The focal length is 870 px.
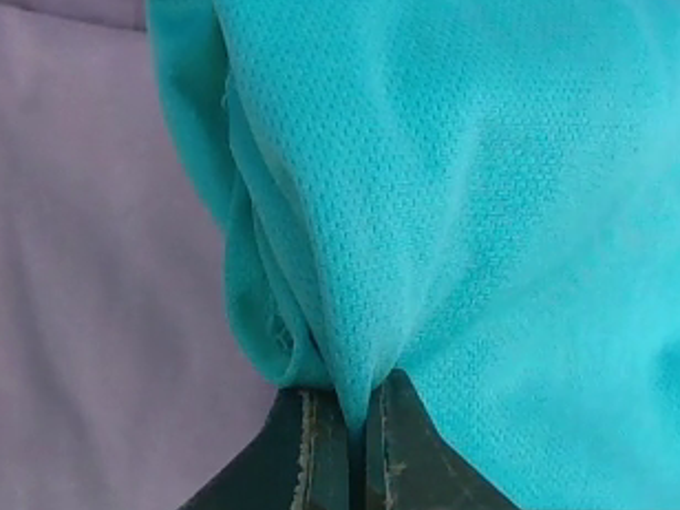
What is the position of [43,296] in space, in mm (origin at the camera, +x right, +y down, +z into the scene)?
(-75, 11, 223)

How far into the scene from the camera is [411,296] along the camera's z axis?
0.134 metres

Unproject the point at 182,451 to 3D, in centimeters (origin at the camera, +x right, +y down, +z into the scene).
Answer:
(-4.1, 5.1, 22.7)

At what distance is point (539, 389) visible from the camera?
17.9 cm

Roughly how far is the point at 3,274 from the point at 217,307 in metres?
0.054

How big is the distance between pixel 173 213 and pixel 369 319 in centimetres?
12.1

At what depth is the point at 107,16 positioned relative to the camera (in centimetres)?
23.8

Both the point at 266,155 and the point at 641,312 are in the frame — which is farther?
the point at 641,312

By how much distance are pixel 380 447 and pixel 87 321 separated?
0.473 ft

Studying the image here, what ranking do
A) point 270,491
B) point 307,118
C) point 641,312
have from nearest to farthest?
point 270,491 < point 307,118 < point 641,312

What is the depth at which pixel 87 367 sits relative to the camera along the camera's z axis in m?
0.223

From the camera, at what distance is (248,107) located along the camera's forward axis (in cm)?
13.1

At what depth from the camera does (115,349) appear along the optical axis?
0.742 ft

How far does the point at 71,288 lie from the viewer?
225mm

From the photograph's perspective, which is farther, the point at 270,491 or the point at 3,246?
the point at 3,246

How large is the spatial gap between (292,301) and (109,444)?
109mm

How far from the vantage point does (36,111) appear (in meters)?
0.229

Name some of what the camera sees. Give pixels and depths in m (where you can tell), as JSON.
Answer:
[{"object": "lavender t-shirt", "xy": [29, 292], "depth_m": 0.222}, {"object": "teal t-shirt", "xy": [548, 226]}]
